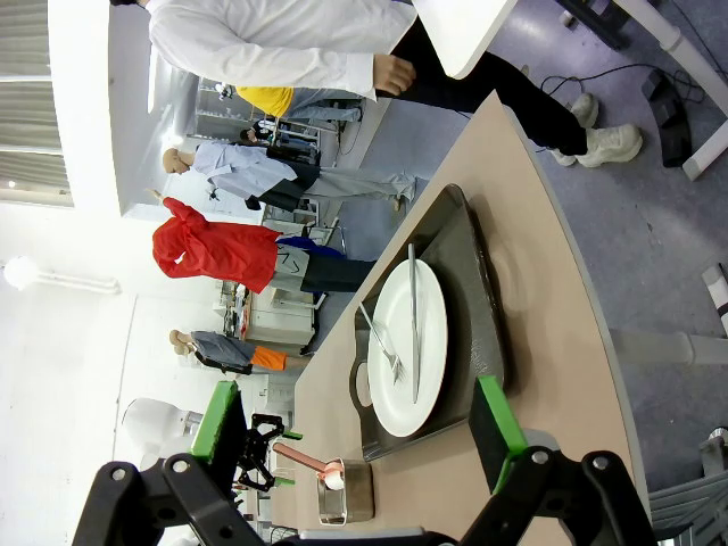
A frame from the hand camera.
[INFO] measured depth of the spot at pixel <619, 187>: 1.20 m
[INFO] the spot at pixel <152, 101> camera depth: 3.62 m
[INFO] relative depth the spot at pixel <91, 179> wrt the spot at pixel <719, 290>: 2.91 m
[INFO] foreground pick, the spot at pixel <626, 165> vs the spot at pixel <430, 262>: The spot at pixel <430, 262>
[INFO] the spot at pixel <249, 302> camera range: 4.54 m
